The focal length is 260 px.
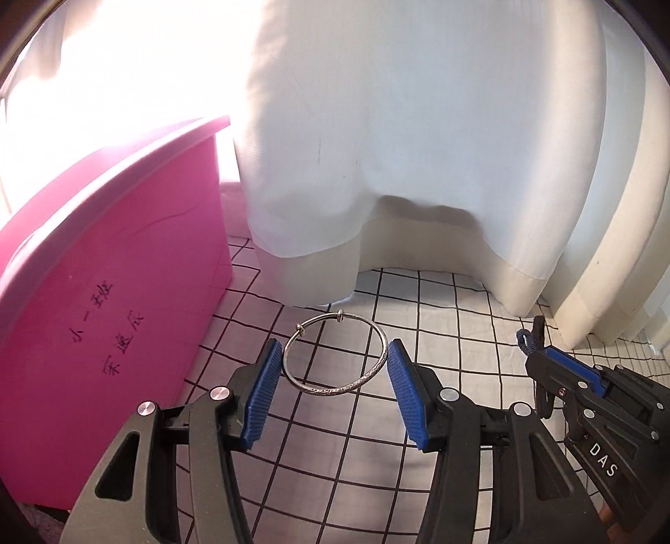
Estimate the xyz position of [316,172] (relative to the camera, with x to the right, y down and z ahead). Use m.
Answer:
(-0.018, -0.101, 0.248)

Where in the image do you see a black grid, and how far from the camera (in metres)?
(460, 334), 0.254 metres

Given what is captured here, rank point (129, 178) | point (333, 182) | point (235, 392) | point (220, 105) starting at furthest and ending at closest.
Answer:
point (220, 105) → point (333, 182) → point (129, 178) → point (235, 392)

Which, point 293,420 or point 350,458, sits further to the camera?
point 293,420

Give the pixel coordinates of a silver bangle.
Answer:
[335, 389]

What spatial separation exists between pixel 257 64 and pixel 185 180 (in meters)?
0.13

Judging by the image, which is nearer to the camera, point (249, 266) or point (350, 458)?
point (350, 458)

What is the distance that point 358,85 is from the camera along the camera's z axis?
213 millimetres

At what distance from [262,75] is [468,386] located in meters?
0.35

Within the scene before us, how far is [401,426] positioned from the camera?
184 mm

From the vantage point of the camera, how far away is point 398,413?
19.3cm

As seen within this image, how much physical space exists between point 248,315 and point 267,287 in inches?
1.70

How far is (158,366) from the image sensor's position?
0.18 meters

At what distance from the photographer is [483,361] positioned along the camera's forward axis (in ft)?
0.75

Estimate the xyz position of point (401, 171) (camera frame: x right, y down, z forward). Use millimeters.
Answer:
(81, -124, 295)

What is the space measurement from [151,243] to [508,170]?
1.085 ft

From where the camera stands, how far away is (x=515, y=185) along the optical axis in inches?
8.35

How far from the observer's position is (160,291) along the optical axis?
0.598 ft

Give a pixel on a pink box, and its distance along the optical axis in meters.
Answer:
(124, 292), 0.138 meters

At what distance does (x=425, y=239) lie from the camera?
33.7 centimetres
